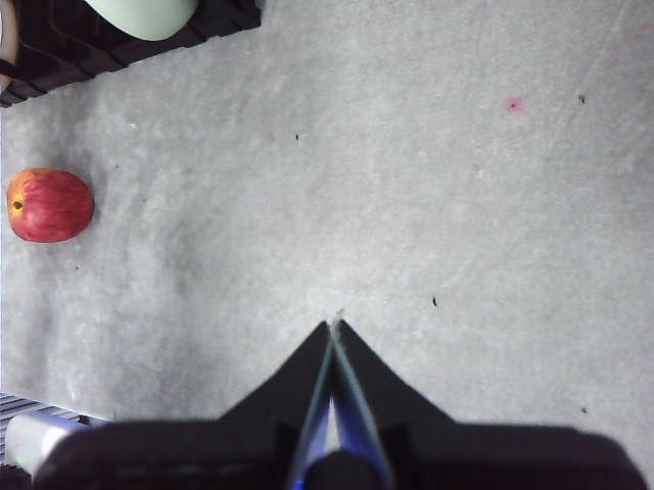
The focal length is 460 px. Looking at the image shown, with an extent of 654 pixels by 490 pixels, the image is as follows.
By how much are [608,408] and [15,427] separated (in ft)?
2.037

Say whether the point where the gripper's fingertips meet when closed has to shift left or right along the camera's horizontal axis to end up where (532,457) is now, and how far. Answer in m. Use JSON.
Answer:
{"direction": "right", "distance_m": 0.023}

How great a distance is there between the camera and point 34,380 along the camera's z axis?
1.744 feet

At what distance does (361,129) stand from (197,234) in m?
0.178

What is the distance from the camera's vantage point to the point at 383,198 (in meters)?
0.327

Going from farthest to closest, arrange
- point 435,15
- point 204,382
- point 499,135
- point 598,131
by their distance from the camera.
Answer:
point 204,382
point 435,15
point 499,135
point 598,131

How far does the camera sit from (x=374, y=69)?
33.1cm

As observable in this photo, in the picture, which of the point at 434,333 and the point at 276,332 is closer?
the point at 434,333

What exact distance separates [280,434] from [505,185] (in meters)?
0.262

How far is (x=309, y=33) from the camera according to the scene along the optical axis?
35.8 cm

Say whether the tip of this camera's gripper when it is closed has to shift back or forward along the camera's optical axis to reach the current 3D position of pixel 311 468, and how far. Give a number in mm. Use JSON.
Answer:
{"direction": "back", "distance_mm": 59}

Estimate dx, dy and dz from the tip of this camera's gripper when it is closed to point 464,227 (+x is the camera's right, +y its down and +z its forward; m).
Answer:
(0.084, -0.037, 0.166)

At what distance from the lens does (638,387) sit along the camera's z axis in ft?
0.830

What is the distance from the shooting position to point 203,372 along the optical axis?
405 millimetres

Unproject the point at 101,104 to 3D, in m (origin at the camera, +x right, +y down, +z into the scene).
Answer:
(-0.242, -0.144, 0.479)

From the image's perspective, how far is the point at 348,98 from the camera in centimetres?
34.1

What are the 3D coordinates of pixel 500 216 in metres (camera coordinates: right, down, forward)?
(0.103, -0.017, 0.289)

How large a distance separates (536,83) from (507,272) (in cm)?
11.6

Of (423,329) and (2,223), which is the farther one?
(2,223)

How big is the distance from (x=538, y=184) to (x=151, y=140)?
34.5 centimetres

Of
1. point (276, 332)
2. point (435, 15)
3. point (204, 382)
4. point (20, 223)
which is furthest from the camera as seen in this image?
point (20, 223)

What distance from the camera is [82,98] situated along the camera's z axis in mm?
496

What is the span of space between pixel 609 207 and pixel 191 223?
32.3cm

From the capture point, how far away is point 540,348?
27.7 centimetres

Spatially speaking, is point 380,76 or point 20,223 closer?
point 380,76

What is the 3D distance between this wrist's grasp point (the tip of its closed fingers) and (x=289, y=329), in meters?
0.236

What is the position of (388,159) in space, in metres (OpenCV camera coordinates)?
(0.038, -0.059, 0.325)
